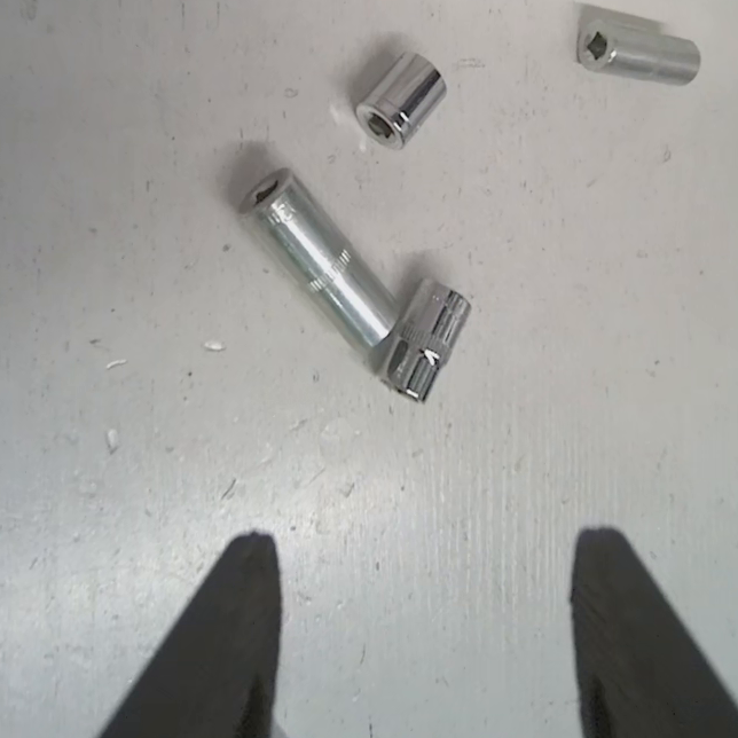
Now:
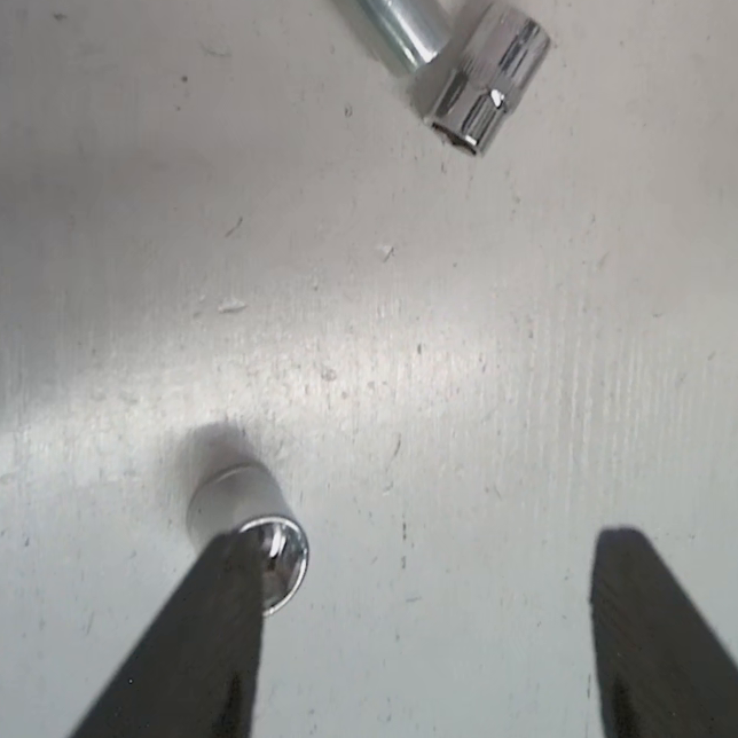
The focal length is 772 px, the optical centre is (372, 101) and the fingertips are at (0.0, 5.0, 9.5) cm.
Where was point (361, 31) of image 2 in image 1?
[326, 316]
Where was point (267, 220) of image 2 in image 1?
[255, 478]
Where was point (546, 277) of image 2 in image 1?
[475, 486]
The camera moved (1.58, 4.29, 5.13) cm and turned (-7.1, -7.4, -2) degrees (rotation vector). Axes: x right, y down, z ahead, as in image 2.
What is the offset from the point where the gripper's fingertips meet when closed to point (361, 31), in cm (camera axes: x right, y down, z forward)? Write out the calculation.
Same point in image 1: (326, 316)
Lens distortion: small, but non-square pixels can throw off triangulation
Estimated depth ≈ 16.8 cm
Right of the camera = (x - centre x) × depth / focal length = (361 - 372) × 16.8 / 772 = -0.2 cm
Down from the camera = (y - centre y) × depth / focal length = (31 - 101) × 16.8 / 772 = -1.5 cm
Offset = (right, down, depth) - fingertips = (-0.2, -1.5, 16.8) - (0.0, 5.0, 9.5) = (-0.2, -6.5, 7.3) cm
Between the fingers? no
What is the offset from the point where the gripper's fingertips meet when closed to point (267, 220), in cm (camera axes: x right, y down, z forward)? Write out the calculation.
Same point in image 1: (255, 478)
Lens distortion: small, but non-square pixels can throw off triangulation
Estimated depth ≈ 16.5 cm
Right of the camera ≈ -2.3 cm
Down from the camera ≈ 2.4 cm
Offset = (right, down, depth) - fingertips = (-2.3, 2.4, 16.5) - (0.0, 5.0, 9.5) = (-2.3, -2.6, 7.0) cm
Between the fingers? no
